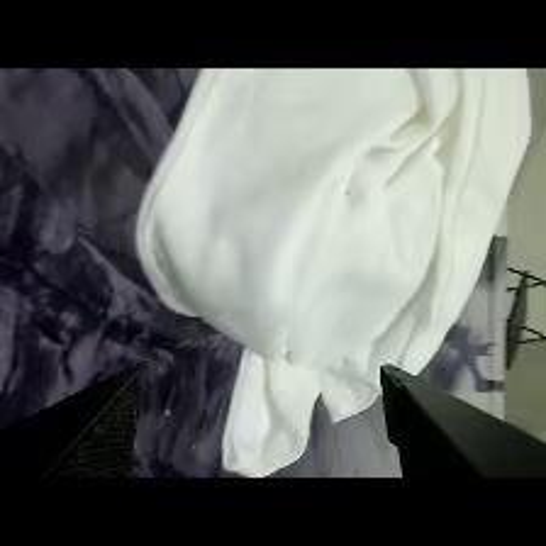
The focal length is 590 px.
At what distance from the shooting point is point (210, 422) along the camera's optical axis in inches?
10.09

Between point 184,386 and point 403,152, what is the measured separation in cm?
12.6

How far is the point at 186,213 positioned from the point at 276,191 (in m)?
0.030

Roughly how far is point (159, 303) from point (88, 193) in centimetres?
5.2

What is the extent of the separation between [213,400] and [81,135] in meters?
0.127

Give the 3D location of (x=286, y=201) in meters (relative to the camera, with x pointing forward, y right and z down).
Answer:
(0.191, 0.010, -0.027)

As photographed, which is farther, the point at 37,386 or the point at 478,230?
the point at 478,230

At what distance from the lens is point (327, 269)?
21.7cm

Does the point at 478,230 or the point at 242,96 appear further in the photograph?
the point at 478,230

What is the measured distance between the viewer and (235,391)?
265 millimetres

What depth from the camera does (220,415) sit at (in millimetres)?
262

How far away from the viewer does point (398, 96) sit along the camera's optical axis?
20.5 cm

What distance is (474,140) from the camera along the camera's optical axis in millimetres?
236

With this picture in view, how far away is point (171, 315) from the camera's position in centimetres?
22.9

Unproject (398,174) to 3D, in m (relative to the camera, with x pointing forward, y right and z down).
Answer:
(0.229, 0.056, -0.043)

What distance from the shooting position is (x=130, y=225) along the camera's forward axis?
0.676 feet

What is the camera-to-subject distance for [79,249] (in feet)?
0.619

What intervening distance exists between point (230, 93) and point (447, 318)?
0.146 m

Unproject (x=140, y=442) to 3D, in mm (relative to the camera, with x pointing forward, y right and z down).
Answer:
(220, -43, 60)
